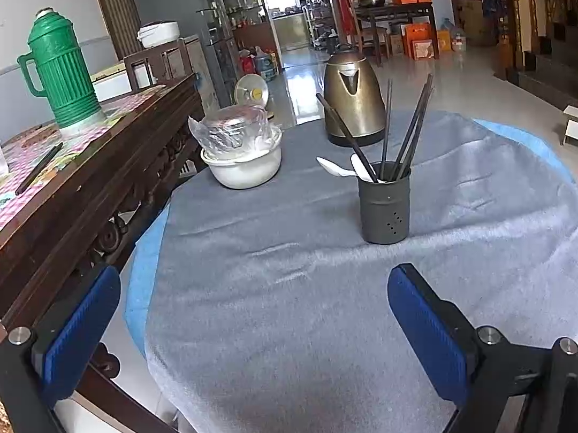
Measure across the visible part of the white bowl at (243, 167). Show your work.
True span ≈ 15.0 cm
Edge pixels: (211, 171), (280, 159)
Apparent span = √((280 - 211)² + (171 - 159)²) = 70 px
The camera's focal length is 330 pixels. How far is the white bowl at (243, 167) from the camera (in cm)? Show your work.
Distance from the camera = focal length · true span / apparent span = 330 · 15.0 / 70 = 70.7 cm
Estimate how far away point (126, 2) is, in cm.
265.8
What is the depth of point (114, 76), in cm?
176.3
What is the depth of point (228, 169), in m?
0.675
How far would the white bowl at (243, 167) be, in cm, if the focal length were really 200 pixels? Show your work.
Distance from the camera = focal length · true span / apparent span = 200 · 15.0 / 70 = 42.9 cm
